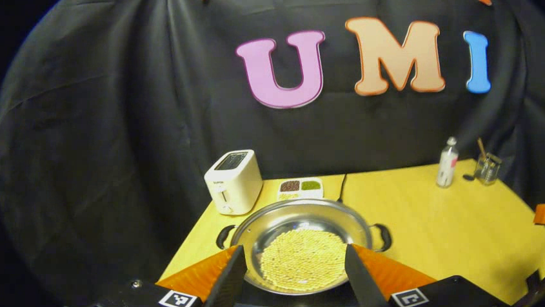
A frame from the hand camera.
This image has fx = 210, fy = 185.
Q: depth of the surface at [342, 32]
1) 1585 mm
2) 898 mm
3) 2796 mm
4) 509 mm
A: 4
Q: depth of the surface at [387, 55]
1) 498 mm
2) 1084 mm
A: 1
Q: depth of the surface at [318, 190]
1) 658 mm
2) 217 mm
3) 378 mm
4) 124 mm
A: 1
